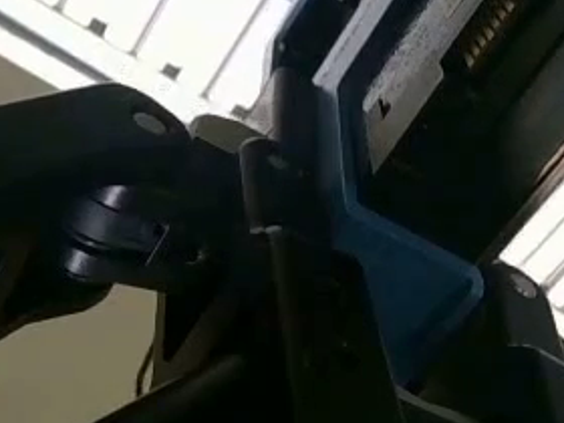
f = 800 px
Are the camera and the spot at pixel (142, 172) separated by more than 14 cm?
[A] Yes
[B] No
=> [B]
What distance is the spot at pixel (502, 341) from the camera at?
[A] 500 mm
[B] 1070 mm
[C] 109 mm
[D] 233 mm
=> [C]
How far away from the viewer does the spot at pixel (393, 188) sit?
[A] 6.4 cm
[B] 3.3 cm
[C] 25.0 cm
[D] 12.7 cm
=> [D]
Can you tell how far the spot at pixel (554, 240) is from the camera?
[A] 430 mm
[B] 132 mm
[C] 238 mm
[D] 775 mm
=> [A]
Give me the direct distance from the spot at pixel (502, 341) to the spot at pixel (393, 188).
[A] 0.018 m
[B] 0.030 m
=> [B]
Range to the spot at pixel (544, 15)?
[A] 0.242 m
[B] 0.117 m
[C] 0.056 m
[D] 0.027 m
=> [B]
